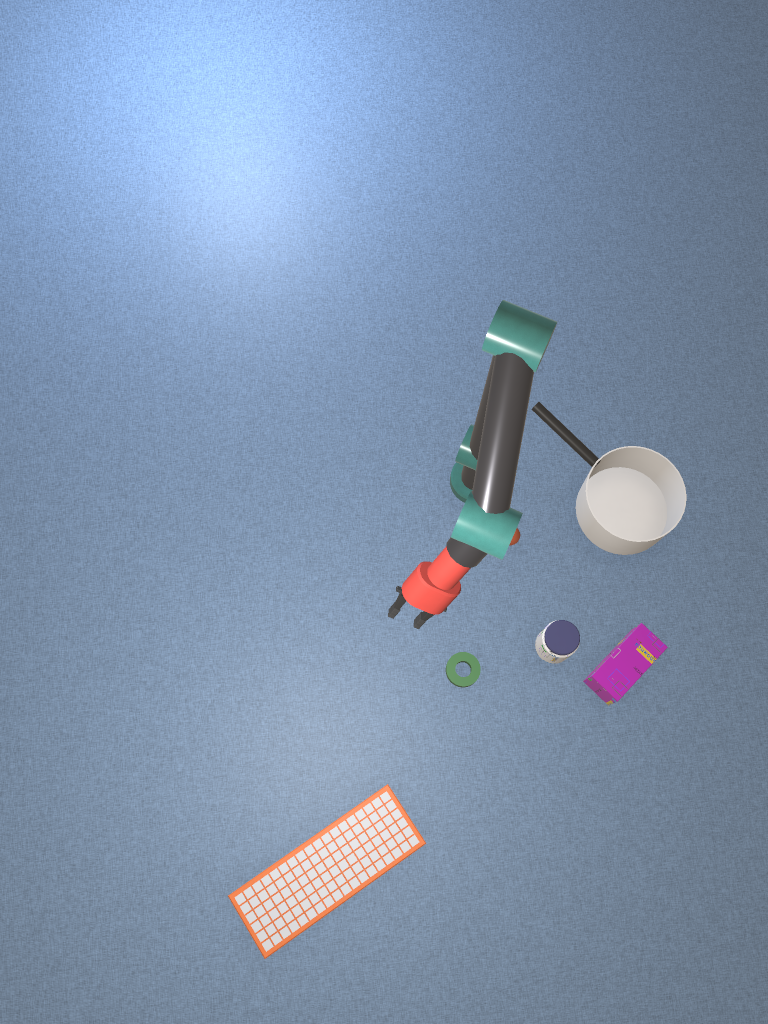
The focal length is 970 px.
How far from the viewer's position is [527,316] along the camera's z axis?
138.8 centimetres

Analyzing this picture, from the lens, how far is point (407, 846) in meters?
1.826

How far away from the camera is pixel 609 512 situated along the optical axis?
203.3cm

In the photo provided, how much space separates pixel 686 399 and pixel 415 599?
90.0 centimetres

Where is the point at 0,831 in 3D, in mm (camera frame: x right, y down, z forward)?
(-726, 605, 1842)

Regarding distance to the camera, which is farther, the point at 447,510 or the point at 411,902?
the point at 447,510

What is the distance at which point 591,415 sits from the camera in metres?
2.101

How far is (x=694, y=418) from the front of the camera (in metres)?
2.101

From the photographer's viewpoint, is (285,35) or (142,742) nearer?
(142,742)

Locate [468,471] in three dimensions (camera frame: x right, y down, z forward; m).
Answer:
(0.168, -0.080, 1.931)

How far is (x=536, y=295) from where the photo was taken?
218.3 cm

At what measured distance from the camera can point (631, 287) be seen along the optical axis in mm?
2192

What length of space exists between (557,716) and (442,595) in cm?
51.2

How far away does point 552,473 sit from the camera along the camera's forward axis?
206.1 cm

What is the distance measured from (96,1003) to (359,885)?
515mm

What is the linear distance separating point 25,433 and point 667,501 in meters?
1.365

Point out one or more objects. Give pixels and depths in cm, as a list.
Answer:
- keyboard [326, 871]: 181.5 cm
- pot [624, 494]: 204.5 cm

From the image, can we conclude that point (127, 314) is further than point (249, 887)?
Yes
